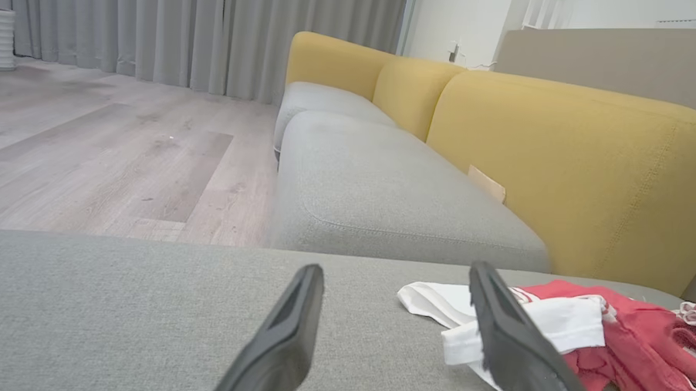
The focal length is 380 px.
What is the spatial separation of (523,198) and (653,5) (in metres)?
1.025

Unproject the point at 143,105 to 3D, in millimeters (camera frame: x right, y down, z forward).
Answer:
(-1305, -571, 2648)

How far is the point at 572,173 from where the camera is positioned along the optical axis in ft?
2.643

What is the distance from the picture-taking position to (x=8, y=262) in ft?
1.144

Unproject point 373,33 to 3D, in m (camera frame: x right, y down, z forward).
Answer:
(0.247, -1.495, 3.676)

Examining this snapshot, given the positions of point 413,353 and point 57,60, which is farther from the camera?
point 57,60

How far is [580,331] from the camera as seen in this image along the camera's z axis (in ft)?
0.870

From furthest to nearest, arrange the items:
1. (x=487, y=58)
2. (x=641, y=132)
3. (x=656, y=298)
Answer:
(x=487, y=58) > (x=641, y=132) > (x=656, y=298)

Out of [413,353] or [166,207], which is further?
[166,207]

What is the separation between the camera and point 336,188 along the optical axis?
759 mm

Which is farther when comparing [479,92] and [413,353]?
[479,92]

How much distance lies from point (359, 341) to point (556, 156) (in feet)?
2.562

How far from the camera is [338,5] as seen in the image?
356.1 cm

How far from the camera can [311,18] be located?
3570mm

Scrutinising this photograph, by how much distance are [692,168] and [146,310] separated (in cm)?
87.3

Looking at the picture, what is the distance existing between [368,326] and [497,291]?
0.258 metres

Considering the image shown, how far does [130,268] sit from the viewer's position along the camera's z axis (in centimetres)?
36.3

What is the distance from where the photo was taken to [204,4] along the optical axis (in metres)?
3.403

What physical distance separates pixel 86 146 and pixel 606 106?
6.224 ft

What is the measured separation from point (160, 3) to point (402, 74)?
229.4 centimetres

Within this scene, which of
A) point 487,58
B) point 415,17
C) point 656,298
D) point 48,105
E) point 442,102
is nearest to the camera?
point 656,298

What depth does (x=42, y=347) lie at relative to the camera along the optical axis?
10.11 inches

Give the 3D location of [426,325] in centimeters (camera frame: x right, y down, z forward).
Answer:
(7.4, 12.3, 34.1)
